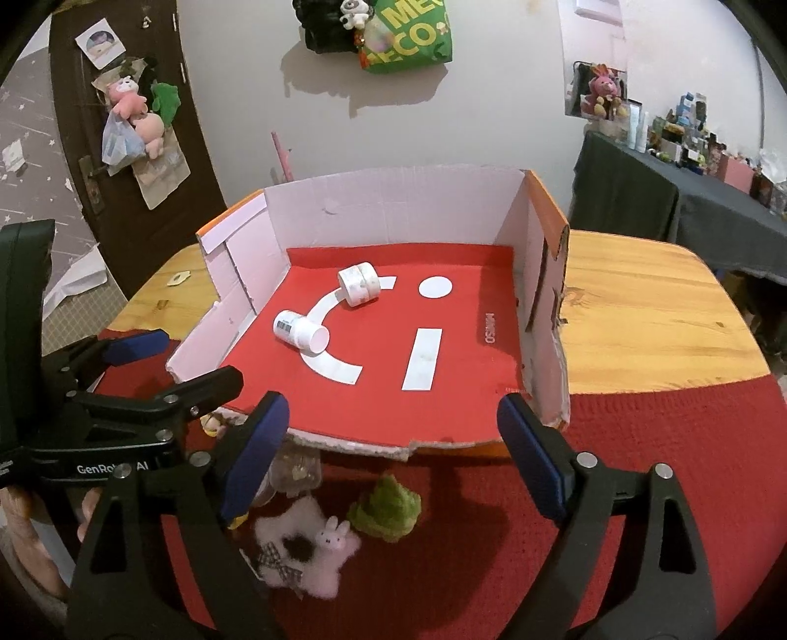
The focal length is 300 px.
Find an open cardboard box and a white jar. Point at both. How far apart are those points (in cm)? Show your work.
Open cardboard box: pixel (394, 207), depth ≈ 29.0 cm
White jar: pixel (359, 284), depth ≈ 26.9 cm
Offset in the image plane ≈ 8.6 cm
Depth offset = 29.0 - 26.9 = 2.1 cm
Straight-line distance = sqrt(offset in the image plane^2 + depth offset^2) = sqrt(8.6^2 + 2.1^2) = 8.9 cm
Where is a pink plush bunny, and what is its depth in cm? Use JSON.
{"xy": [315, 547], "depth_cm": 12.7}
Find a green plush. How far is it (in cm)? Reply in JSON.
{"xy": [386, 507], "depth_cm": 13.2}
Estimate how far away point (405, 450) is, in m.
0.126
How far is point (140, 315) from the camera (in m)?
0.370
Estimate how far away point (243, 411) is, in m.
0.205
